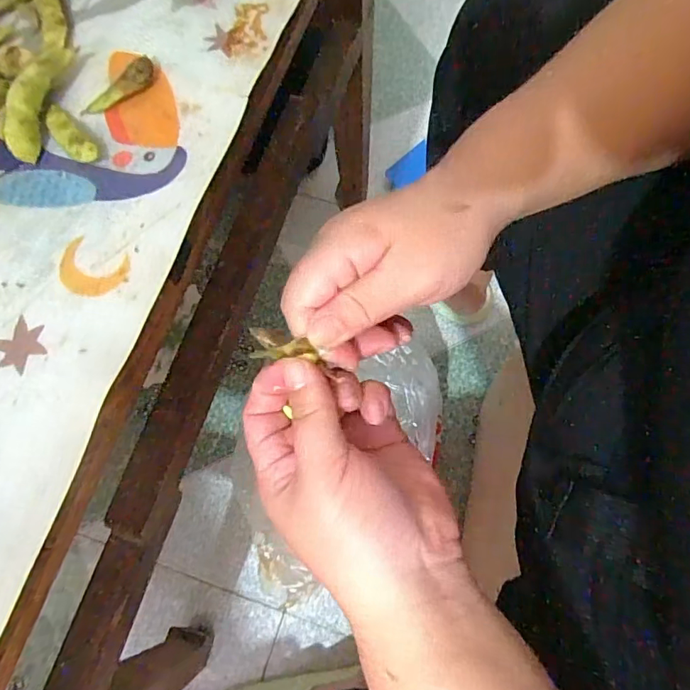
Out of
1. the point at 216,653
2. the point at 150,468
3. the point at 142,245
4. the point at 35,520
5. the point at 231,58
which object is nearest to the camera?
the point at 35,520

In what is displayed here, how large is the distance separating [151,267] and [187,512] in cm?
54.9

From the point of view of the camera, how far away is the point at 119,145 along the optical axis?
23.0 cm

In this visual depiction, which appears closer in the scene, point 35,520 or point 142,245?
point 35,520

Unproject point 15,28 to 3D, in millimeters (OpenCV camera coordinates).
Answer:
(-174, -167, 261)

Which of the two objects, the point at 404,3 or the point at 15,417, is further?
the point at 404,3

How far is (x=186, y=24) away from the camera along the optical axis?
25.9cm

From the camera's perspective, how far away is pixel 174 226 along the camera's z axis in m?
0.214

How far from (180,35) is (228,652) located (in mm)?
656

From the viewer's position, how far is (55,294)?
206 millimetres

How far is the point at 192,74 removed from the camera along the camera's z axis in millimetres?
244

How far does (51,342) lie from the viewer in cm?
19.9

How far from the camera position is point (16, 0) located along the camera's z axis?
0.260 m

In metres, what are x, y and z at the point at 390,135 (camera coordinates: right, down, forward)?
(0.080, -0.373, 0.882)

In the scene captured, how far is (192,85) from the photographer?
0.242 metres

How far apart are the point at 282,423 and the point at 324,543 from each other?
5.9 cm

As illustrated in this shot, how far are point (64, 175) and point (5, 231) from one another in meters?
0.036

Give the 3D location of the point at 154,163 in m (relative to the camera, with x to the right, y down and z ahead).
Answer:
(-0.087, -0.083, 0.227)

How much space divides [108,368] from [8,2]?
0.709 ft

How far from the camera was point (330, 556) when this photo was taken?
0.619 feet

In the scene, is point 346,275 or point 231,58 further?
point 231,58

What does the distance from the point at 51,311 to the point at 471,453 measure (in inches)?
23.36

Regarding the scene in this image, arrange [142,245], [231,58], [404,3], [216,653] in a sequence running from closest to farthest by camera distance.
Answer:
[142,245], [231,58], [216,653], [404,3]
